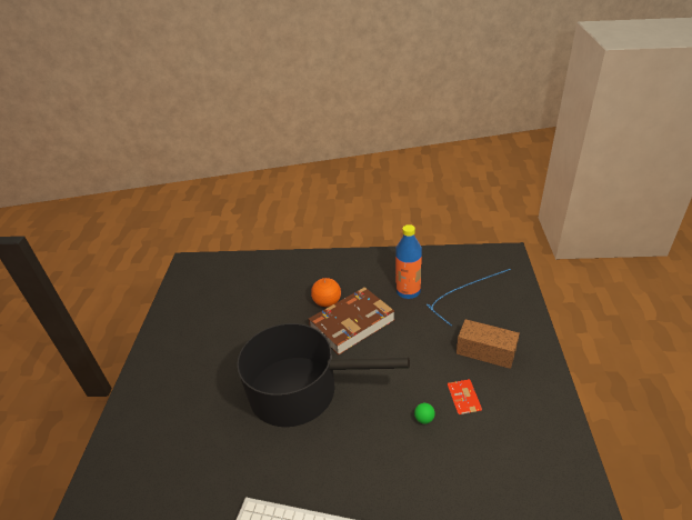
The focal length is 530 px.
Please verify whether the lens is less than 9 feet from the card located at column 464, row 397.
a) No b) Yes
b
In this image, is the surface at column 251, row 341 over 8.2 feet away from the camera?
a) No b) Yes
a
The box located at column 488, row 343 — depth?
a) 2.0 feet b) 3.9 feet c) 1.0 feet d) 0.5 feet
b
distance camera the book located at column 352, row 319
a) 2.2 feet b) 4.3 feet
b
How far is the book located at column 352, row 319 located from the card located at column 464, row 397?
a) 1.1 feet b) 0.6 feet
a
camera to the surface at column 404, row 253 distance pls
a) 2.3 feet b) 4.4 feet
b
